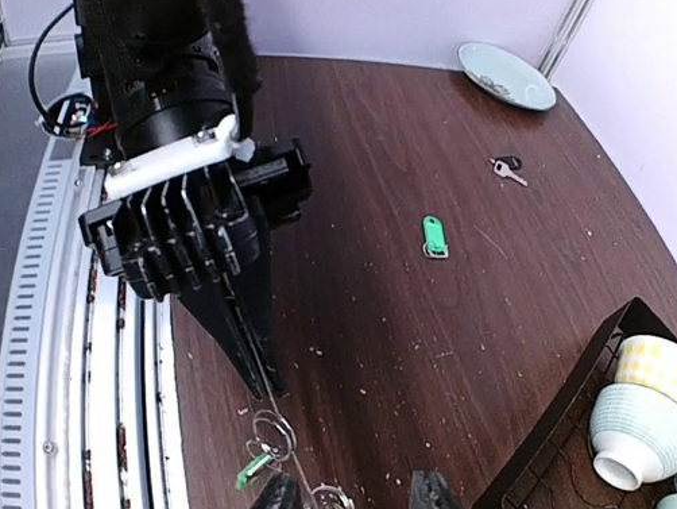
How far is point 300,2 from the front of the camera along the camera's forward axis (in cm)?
65.3

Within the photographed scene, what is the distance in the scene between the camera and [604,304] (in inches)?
19.42

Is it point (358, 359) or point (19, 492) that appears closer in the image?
point (19, 492)

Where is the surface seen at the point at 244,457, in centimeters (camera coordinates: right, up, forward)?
(-7.3, -15.6, 32.6)

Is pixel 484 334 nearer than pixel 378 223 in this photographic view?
Yes

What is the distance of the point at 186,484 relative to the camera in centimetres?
30.4

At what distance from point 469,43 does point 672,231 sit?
0.49m

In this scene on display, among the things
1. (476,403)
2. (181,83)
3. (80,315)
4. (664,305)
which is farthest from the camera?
(664,305)

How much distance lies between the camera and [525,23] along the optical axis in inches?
29.63

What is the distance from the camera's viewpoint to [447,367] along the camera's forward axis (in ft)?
1.33

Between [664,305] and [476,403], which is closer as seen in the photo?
[476,403]

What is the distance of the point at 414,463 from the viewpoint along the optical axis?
0.35 m

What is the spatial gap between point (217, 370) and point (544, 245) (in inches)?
15.92

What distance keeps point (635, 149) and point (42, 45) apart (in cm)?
97.4

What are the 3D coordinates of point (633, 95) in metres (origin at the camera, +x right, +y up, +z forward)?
(0.501, 0.270, 0.637)

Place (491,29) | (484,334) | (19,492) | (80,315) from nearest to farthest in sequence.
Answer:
1. (19,492)
2. (80,315)
3. (484,334)
4. (491,29)

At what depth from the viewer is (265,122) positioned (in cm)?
54.9

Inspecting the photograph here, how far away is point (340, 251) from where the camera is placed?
17.99 inches

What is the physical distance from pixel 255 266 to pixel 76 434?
0.820ft

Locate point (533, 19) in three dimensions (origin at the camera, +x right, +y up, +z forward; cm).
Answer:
(37.1, 44.9, 74.4)

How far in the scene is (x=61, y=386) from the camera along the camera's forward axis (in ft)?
1.04

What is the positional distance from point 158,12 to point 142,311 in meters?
0.29

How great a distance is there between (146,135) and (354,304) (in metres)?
0.28
